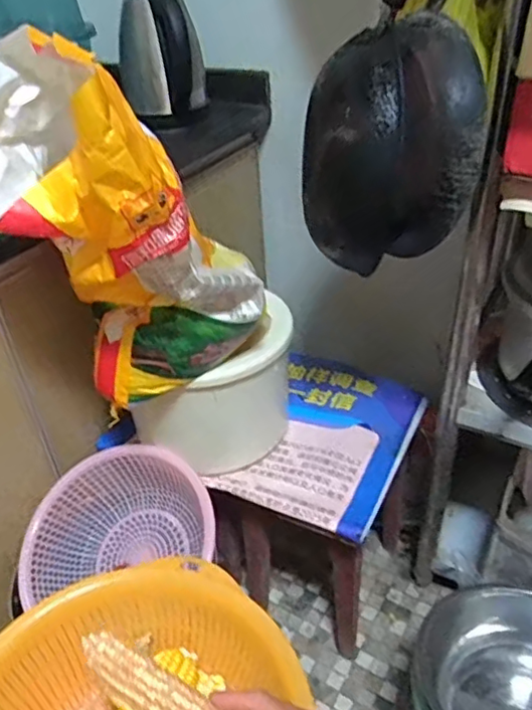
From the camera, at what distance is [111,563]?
999 mm

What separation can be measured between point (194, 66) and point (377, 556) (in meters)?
1.024

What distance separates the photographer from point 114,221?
0.597 m

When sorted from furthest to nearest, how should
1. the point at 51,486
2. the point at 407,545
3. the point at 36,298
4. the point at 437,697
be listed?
the point at 407,545 > the point at 51,486 > the point at 36,298 > the point at 437,697

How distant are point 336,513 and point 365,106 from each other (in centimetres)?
56.7

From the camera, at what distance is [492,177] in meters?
0.716

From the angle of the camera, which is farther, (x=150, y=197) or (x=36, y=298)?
(x=36, y=298)

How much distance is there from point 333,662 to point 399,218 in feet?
2.796

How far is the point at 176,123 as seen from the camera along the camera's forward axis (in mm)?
1113

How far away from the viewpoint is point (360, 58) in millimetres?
659

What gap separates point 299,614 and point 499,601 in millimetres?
440

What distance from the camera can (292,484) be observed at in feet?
3.158

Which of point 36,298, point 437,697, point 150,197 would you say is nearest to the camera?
point 150,197

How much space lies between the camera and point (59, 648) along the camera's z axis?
1.887ft

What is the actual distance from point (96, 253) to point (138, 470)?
17.55 inches

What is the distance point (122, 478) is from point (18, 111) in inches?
22.72

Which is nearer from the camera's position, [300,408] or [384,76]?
[384,76]

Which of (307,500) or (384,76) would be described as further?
(307,500)

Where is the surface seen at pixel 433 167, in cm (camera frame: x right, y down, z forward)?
(18.0, -20.1, 64.8)

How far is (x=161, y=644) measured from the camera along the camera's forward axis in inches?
23.90

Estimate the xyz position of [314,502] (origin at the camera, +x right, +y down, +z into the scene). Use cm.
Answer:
(7.4, 22.8, 92.7)

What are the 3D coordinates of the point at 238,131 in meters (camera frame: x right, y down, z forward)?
(-0.055, -0.448, 1.201)

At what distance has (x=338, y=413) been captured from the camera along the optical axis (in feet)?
3.632
